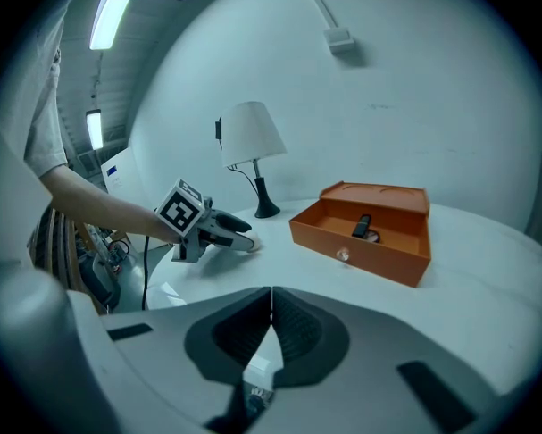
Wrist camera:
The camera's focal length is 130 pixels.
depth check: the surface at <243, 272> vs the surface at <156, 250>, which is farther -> surface at <156, 250>
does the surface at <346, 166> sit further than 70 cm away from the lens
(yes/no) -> no
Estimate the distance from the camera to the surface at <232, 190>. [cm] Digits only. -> 76.8
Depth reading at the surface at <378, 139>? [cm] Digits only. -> 33.9
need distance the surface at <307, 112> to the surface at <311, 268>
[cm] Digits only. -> 51.6
